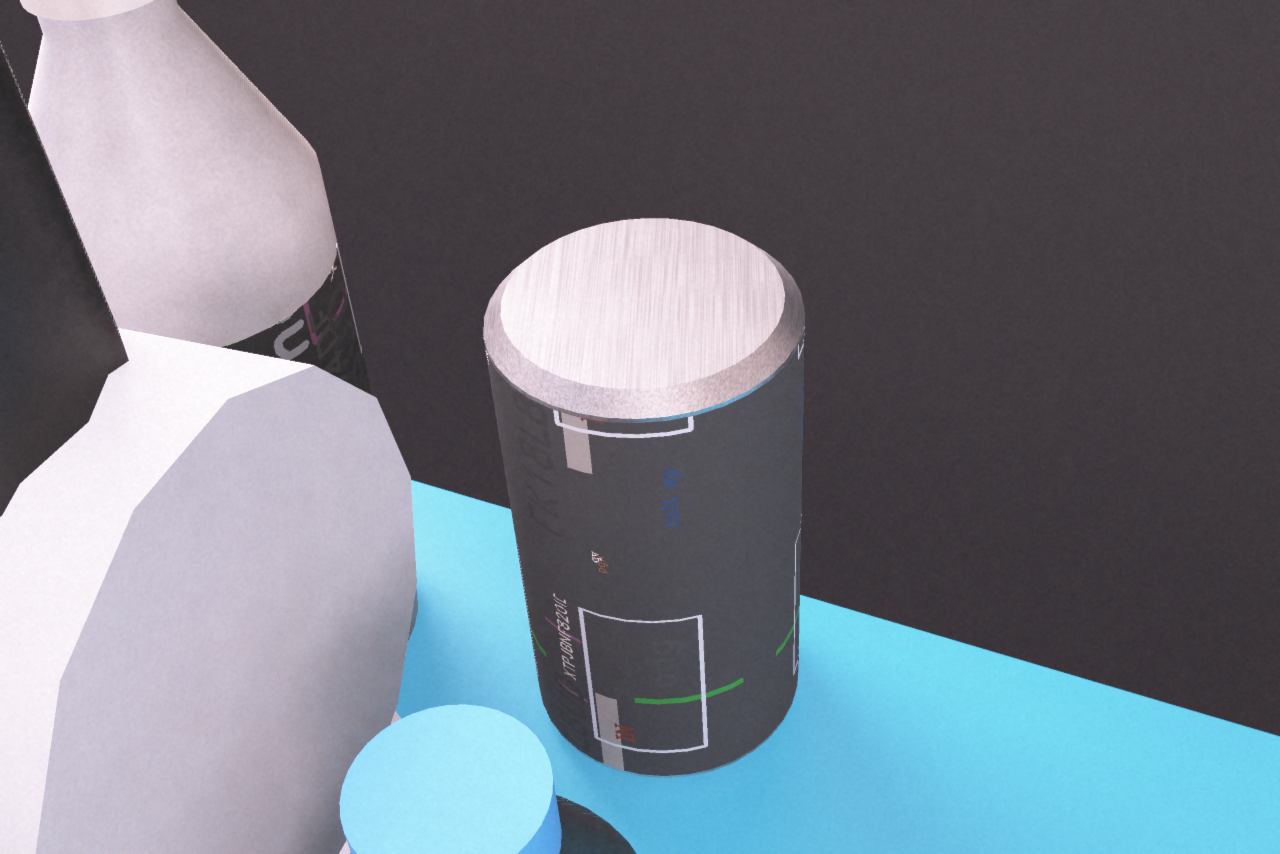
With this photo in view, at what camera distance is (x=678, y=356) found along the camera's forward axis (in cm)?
29.3

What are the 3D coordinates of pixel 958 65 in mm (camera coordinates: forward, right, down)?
(673, 142, -161)

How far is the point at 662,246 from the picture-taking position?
32.1 centimetres

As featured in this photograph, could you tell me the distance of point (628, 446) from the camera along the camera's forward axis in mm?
291

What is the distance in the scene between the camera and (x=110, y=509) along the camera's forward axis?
0.200 metres

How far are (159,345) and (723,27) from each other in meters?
0.516

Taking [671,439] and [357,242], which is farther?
[357,242]

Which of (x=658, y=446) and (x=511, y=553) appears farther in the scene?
(x=511, y=553)

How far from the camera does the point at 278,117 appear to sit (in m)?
0.319

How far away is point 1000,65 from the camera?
0.664 meters

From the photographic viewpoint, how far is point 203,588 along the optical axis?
219 millimetres

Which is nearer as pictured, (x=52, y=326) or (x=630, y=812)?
(x=52, y=326)

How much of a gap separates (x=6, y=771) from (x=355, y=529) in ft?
0.261

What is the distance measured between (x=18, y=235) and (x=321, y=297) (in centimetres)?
13.2

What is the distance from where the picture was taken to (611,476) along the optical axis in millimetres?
297

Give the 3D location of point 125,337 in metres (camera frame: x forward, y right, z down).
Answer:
(0.243, -0.083, -0.014)

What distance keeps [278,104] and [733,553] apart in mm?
636
